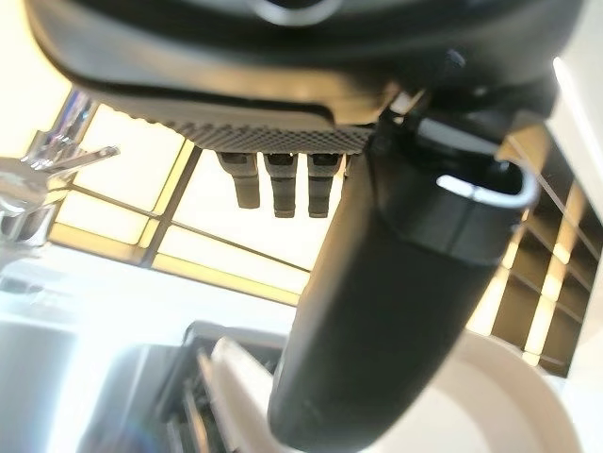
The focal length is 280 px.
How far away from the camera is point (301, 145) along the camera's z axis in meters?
0.084

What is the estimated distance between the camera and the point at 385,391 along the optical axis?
2.86 inches

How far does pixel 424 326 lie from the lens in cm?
6.1

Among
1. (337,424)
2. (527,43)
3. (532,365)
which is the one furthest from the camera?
(532,365)

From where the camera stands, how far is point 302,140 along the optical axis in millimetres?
79

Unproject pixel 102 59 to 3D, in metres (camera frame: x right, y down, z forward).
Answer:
(-0.036, -0.030, 0.047)

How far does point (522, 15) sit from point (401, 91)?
19 mm

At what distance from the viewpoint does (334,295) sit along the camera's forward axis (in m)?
0.064

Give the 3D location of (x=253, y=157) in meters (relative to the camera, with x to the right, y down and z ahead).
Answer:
(-0.026, -0.034, 0.118)

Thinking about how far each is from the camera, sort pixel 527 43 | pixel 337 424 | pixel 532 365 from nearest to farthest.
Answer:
pixel 527 43, pixel 337 424, pixel 532 365

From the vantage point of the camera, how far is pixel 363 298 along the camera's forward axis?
0.061 meters

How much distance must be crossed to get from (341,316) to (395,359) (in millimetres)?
17

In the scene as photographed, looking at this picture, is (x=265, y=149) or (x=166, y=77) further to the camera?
(x=265, y=149)

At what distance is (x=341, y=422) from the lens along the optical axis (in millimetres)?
83

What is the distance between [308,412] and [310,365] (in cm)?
2.1

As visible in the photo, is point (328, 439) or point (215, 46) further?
point (328, 439)

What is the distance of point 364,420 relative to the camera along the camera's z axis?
0.265 feet

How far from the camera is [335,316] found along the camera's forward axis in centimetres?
6.5

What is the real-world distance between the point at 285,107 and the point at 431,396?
0.316 meters

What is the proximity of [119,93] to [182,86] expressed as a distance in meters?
0.013

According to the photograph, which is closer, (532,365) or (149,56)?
(149,56)

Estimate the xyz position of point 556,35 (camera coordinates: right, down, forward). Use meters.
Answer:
(0.037, -0.032, 0.044)
